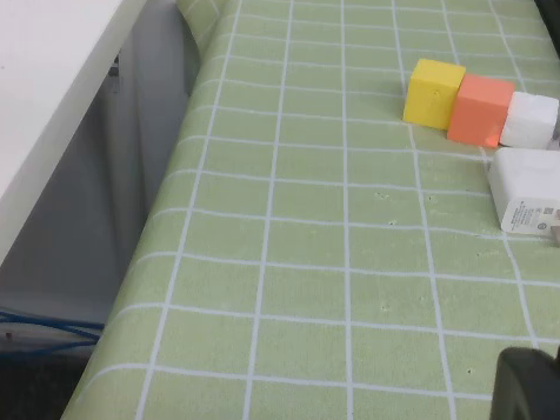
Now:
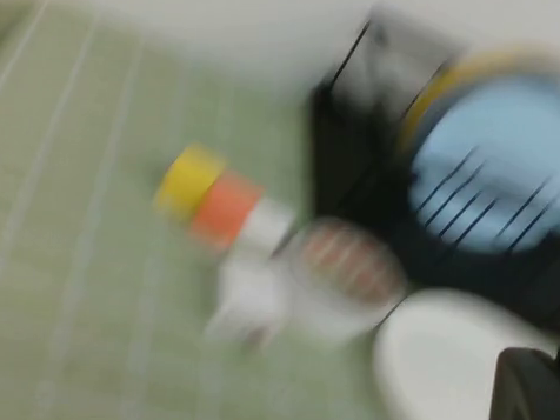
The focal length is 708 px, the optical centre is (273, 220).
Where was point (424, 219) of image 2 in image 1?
out of view
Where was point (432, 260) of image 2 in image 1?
out of view
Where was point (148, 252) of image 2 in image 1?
[416, 170]
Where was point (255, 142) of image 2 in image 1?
[490, 49]
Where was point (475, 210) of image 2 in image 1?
out of view
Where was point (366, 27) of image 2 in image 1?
out of view
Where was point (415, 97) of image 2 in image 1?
out of view
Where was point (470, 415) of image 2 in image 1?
out of view
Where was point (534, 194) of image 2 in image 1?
out of view
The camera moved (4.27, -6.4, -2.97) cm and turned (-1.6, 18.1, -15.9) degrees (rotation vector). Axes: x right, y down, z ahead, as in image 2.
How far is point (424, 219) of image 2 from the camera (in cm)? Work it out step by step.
Match in image 1: out of view, so can't triangulate
Estimated depth: about 69.9 cm
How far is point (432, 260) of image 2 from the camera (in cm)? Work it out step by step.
Match in image 1: out of view, so can't triangulate
Estimated depth: about 65.3 cm
